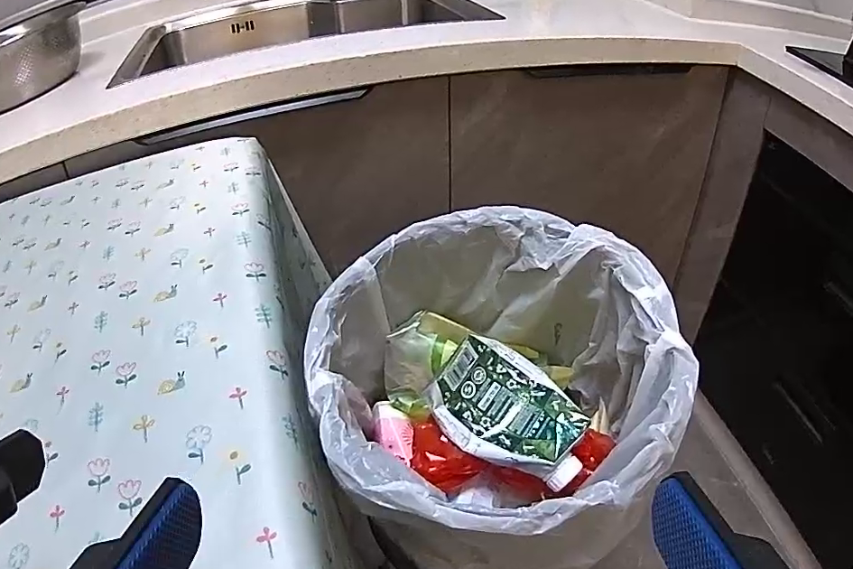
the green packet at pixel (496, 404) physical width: 4.1 in
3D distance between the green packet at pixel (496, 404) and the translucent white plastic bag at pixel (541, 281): 4.4 in
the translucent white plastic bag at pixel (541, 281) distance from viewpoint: 17.6 in
